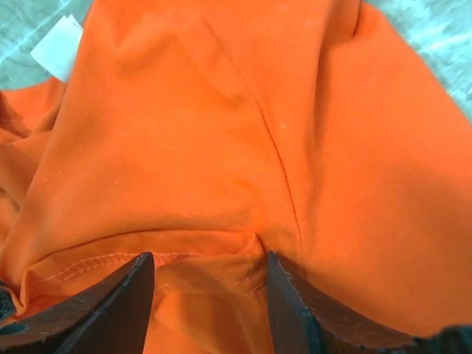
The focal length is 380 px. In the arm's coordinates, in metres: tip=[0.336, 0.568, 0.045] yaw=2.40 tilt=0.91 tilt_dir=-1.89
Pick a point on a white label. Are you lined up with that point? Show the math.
White label: pixel (57, 49)
Going straight down, the gripper lands at: (212, 260)
Offset right in the image ≈ -0.068 m
Offset up in the image ≈ 0.091 m
Image right, in the arm's axes = (cos(yaw), sin(yaw)) = (cos(2.40), sin(2.40)) = (-0.737, 0.675)
Image up, in the arm's axes = (-sin(yaw), cos(yaw)) = (-0.675, -0.737)
Move = offset right · image right + offset up · image up = -0.068 · (-0.737, 0.675) + 0.091 · (-0.675, -0.737) = (-0.011, -0.113) m
Goal = tip + move = (0.336, 0.568) + (-0.011, -0.113) = (0.325, 0.455) m
Length of the move = √((-0.011)² + (-0.113)²) = 0.114 m
Lined up (within 0.02 m)? 0.114 ≥ 0.02, so no
